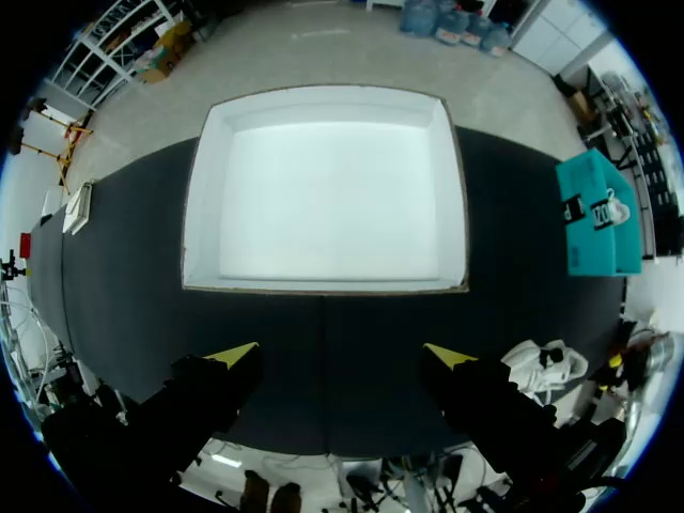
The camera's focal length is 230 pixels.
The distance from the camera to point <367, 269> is 35.0cm.
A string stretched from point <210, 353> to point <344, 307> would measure 27.7cm.
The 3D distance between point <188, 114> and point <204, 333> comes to 58.5cm.
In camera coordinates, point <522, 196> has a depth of 34.9cm.
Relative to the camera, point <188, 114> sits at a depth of 42.5cm.
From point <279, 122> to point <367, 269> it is 31.0cm.
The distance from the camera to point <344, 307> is 35.1cm.
